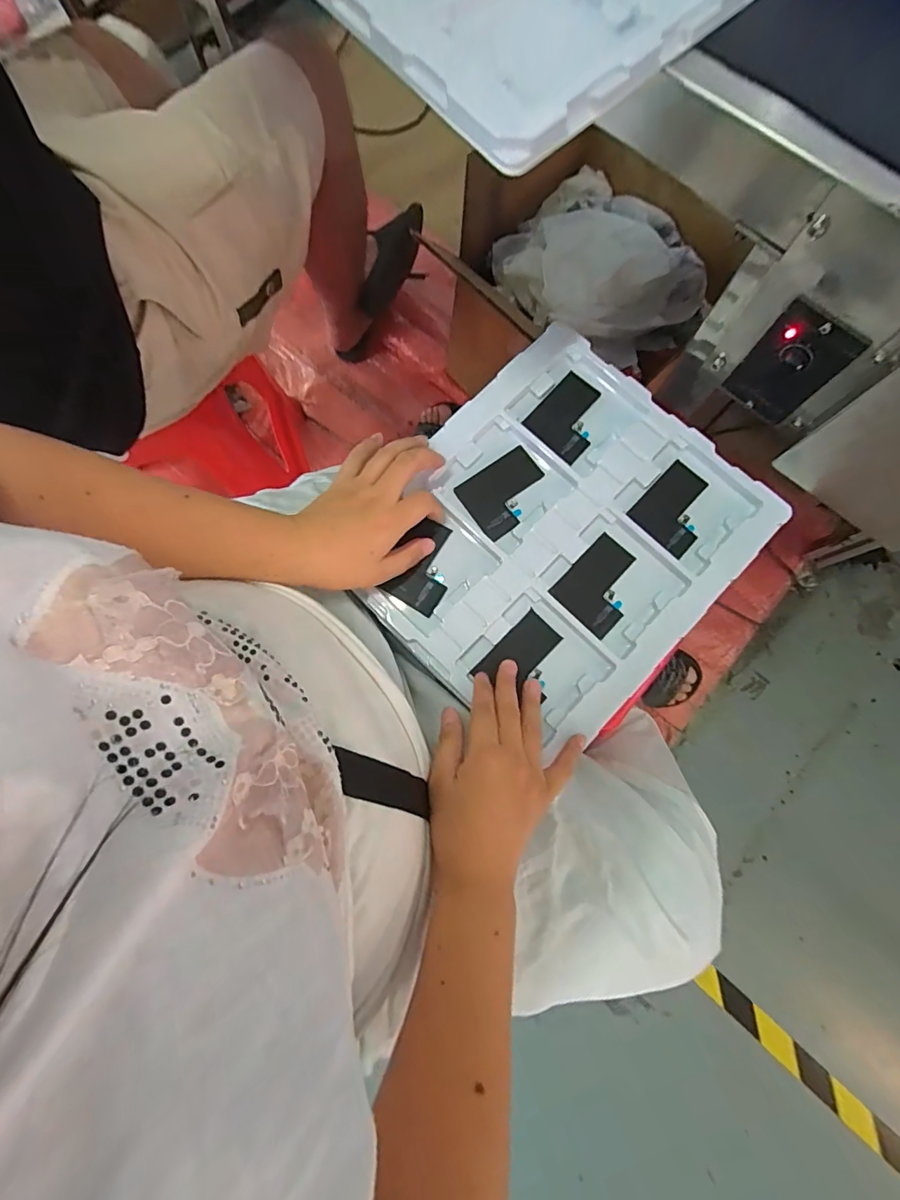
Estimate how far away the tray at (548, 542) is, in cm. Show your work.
Opposite edges: (674, 415), (445, 687)
True span ≈ 31.2 cm
Apparent span = √((674 - 445)² + (687 - 415)²) = 356 px
Focal length ≈ 500 px
Distance from the camera = focal length × true span / apparent span = 500 × 31.2 / 356 = 43.8 cm
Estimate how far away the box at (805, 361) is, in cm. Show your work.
Opposite edges: (834, 319), (755, 413)
True span ≈ 9.5 cm
Apparent span = √((834 - 755)² + (413 - 319)²) = 123 px
Distance from the camera = focal length × true span / apparent span = 500 × 9.5 / 123 = 38.6 cm
